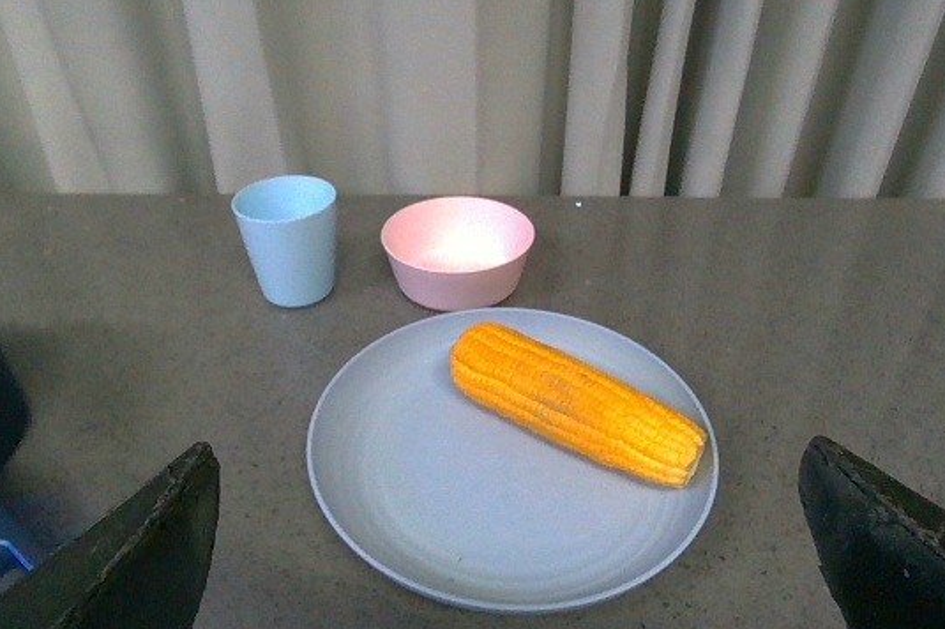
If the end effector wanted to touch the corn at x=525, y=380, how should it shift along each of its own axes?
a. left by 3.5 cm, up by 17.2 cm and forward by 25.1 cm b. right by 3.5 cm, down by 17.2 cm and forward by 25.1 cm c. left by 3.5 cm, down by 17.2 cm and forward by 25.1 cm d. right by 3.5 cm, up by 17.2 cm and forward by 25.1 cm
b

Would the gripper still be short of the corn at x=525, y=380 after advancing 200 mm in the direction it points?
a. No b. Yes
b

